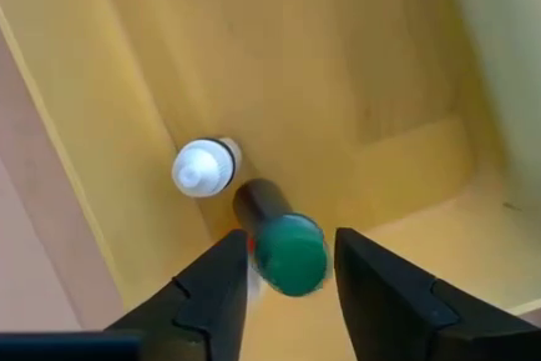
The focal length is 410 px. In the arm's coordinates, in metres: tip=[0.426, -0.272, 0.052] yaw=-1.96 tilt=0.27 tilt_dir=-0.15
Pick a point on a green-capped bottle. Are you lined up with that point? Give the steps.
Green-capped bottle: pixel (282, 240)
Spot straight below the gripper: (299, 253)
Gap right in the picture ≈ -0.005 m
Gap up in the picture ≈ 0.006 m
Picture right, in the arm's axes = (cos(yaw), sin(yaw)) = (cos(-1.96), sin(-1.96)) = (-0.379, -0.925)
Picture up, in the arm's axes = (-sin(yaw), cos(yaw)) = (0.925, -0.379)
Move = gap right * picture right + gap up * picture up = -0.005 * (-0.379, -0.925) + 0.006 * (0.925, -0.379) = (0.007, 0.002) m
New position = tip + move = (0.426, -0.272) + (0.007, 0.002) = (0.433, -0.270) m
Length of the move = sqrt(0.007^2 + 0.002^2) = 0.007 m
Lined up (within 0.02 m)? 0.007 < 0.02, so yes
